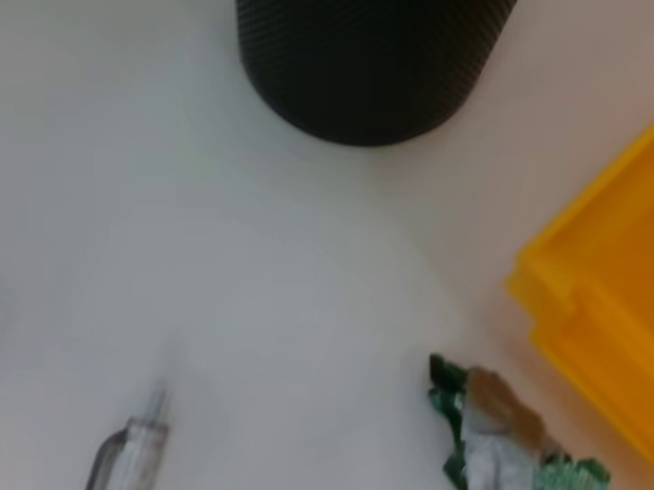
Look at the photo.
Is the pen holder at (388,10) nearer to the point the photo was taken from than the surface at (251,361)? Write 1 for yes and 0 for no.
1
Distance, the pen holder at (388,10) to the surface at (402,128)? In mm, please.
61 mm.
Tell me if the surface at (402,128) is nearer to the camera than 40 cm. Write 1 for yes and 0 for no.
1
